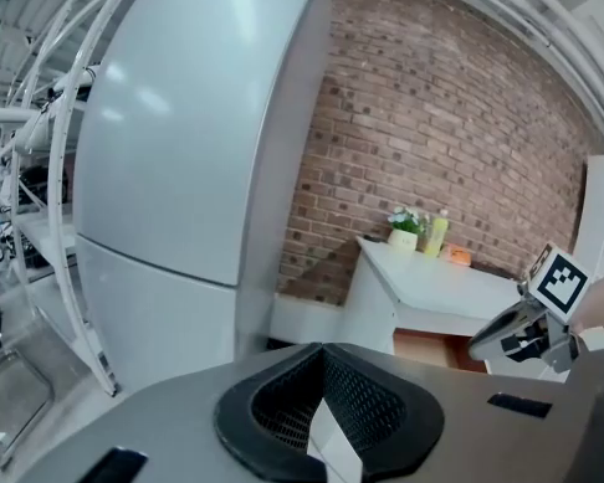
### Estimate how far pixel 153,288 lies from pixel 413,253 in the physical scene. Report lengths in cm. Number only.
85.0

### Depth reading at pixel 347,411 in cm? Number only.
7.2

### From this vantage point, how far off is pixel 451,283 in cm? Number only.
40.8

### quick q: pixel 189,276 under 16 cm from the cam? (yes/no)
No.

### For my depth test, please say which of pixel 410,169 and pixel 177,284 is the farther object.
pixel 410,169

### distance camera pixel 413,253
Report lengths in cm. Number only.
70.3

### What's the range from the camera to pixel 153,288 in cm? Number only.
32.0

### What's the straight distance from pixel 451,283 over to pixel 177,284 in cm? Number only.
63.7

